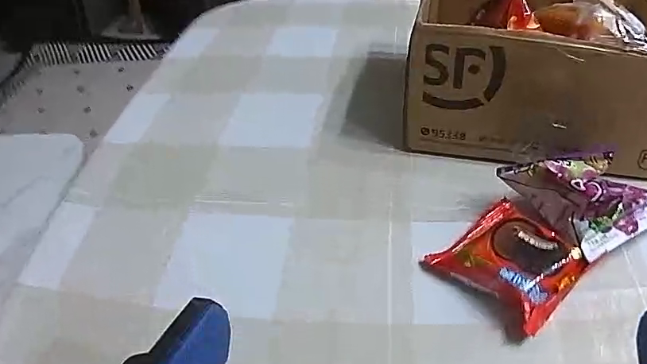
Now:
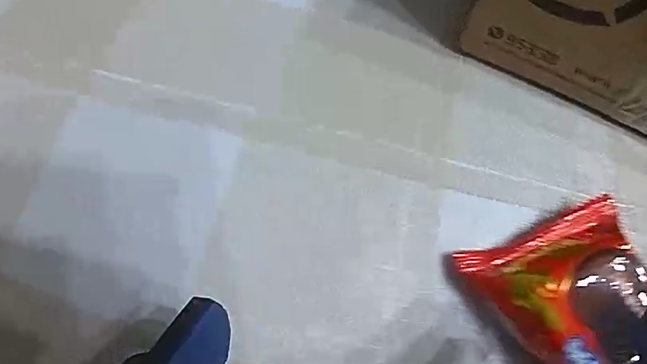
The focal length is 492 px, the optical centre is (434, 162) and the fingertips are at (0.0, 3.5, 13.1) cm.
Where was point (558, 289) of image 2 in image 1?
[485, 247]
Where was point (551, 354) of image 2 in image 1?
[493, 283]
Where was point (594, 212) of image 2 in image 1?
[502, 206]
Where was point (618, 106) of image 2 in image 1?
[516, 152]
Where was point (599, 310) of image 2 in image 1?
[511, 249]
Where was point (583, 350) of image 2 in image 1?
[508, 271]
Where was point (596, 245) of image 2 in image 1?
[504, 219]
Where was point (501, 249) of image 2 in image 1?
[454, 245]
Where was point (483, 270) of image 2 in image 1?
[443, 257]
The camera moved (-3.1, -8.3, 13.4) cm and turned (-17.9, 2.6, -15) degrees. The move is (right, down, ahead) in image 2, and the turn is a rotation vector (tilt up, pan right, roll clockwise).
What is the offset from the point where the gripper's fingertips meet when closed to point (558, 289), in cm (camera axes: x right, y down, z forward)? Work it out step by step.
Same point in image 1: (485, 247)
Lens distortion: small
With the camera's turn undone = (485, 247) rotated by (17.9, -2.6, 15) degrees = (459, 101)
Disparity in y = 101 − 289 = -188 px
Pixels from centre = 101 − 162 = -61 px
Depth = (focal length × move down − pixels from centre × move ahead) ÷ disparity = (492 × (-8.3) − (-61) × 13.4) ÷ (-188) = (-4083.6 − (-817.4)) ÷ (-188) = -3266.2 ÷ (-188) = 17.4 cm
Right of the camera ≈ 4.6 cm
Down from the camera ≈ 4.7 cm
From the fingertips = (right, down, depth) − fingertips = (4.6, 4.7, 17.4) − (0.0, 3.5, 13.1) = (4.6, 1.2, 4.3) cm
Between the fingers? no
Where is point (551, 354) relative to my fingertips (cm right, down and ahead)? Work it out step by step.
Same point in image 1: (493, 283)
Lens distortion: noticeable, but triangulation still works here
With the camera's turn undone = (493, 283) rotated by (17.9, -2.6, 15) degrees = (457, 136)
Disparity in y = 136 − 354 = -218 px
Pixels from centre = 136 − 162 = -26 px
Depth = (focal length × move down − pixels from centre × move ahead) ÷ disparity = (492 × (-8.3) − (-26) × 13.4) ÷ (-218) = (-4083.6 − (-348.4)) ÷ (-218) = -3735.2 ÷ (-218) = 17.1 cm
Right of the camera ≈ 4.4 cm
Down from the camera ≈ 7.2 cm
From the fingertips = (right, down, depth) − fingertips = (4.4, 7.2, 17.1) − (0.0, 3.5, 13.1) = (4.4, 3.7, 4.0) cm
Between the fingers? no
